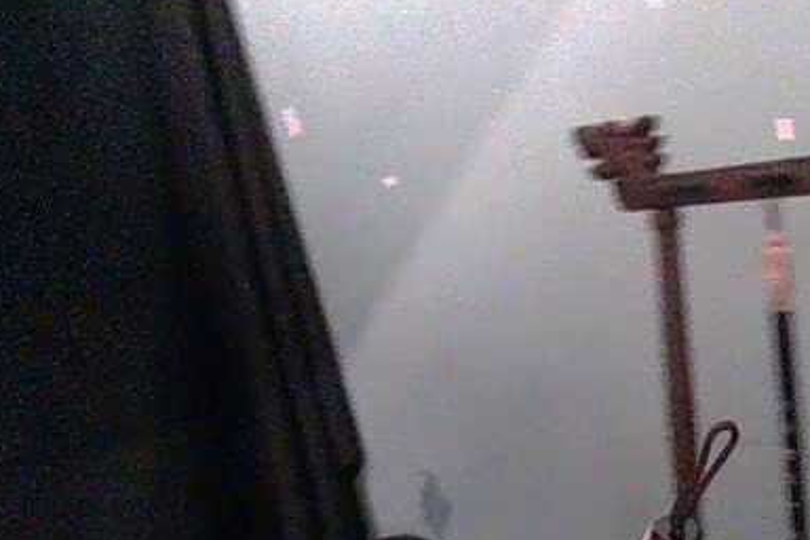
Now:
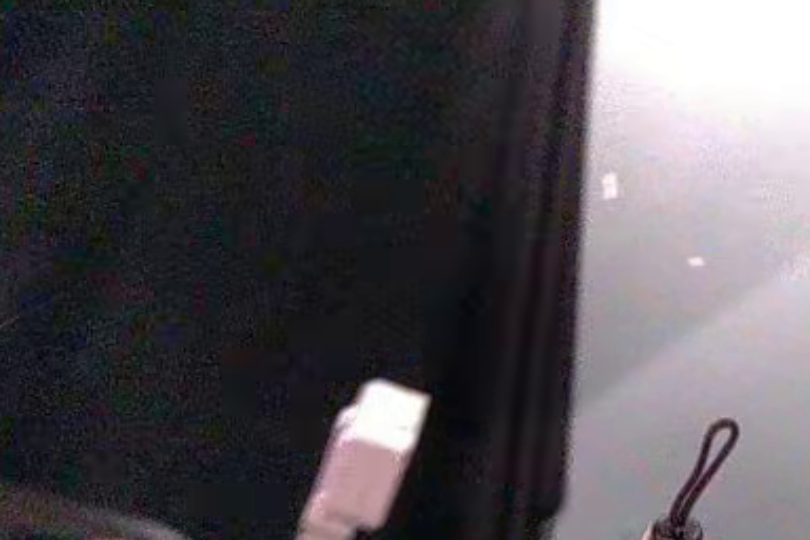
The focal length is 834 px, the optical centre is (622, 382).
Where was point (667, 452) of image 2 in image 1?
[431, 380]
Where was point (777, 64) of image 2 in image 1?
out of view
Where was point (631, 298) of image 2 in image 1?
[350, 234]
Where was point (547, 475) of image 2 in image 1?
[338, 435]
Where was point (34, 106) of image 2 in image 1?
out of view
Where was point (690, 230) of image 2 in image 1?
[375, 149]
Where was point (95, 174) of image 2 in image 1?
out of view
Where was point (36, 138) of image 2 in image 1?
out of view
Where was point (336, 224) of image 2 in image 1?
out of view
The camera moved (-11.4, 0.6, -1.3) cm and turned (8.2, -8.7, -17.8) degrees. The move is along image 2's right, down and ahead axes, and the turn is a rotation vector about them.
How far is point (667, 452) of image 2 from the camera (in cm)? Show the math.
In image 1: (431, 380)
Lens distortion: small
Corrected for the turn = (431, 380) rotated by (-8.2, 8.7, 17.8) degrees = (550, 459)
Shift in x = 550 − 667 = -117 px
Pixels from centre = 550 − 622 = -72 px
Depth = (focal length × move right − pixels from centre × move ahead) / shift = (834 × (-11.4) − (-72) × (-1.3)) / (-117) = (-9507.6 − 93.6) / (-117) = -9601.2 / (-117) = 82.1 cm
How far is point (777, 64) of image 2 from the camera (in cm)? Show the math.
In image 1: out of view, so can't triangulate
Estimated depth ≈ 71.2 cm
